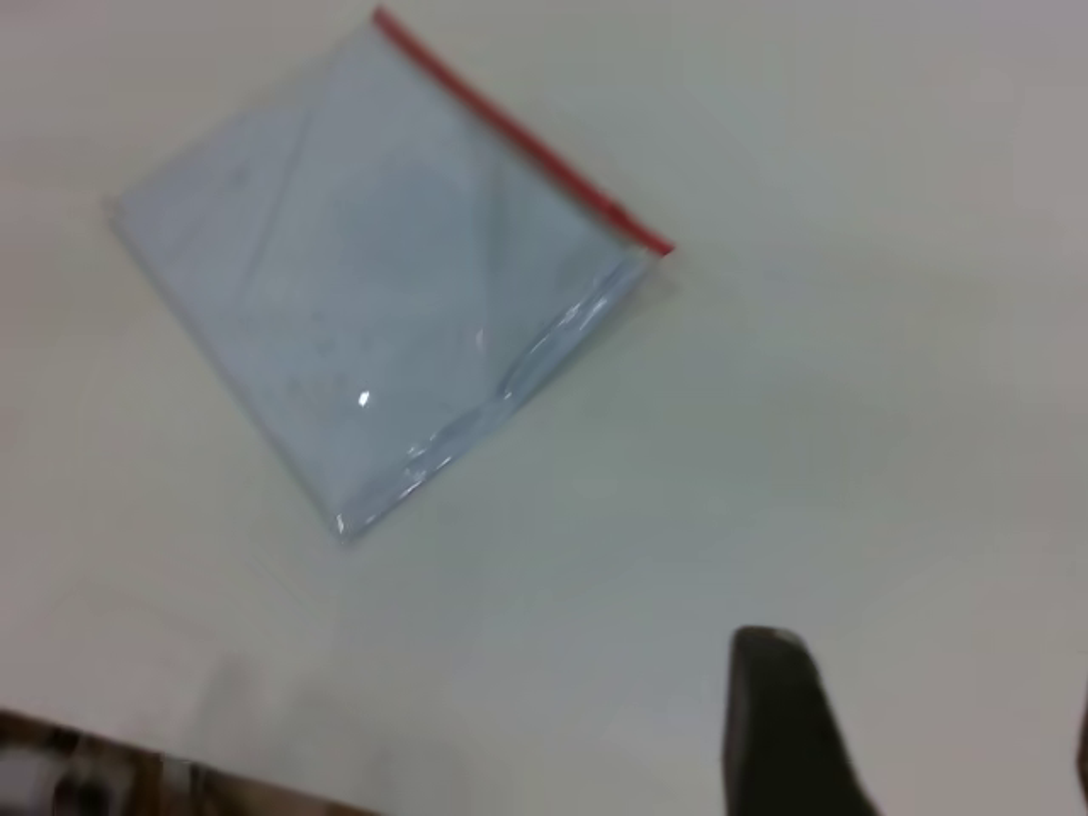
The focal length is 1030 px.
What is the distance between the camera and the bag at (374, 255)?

61.7 centimetres or so.

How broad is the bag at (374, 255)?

23.2 centimetres or so.

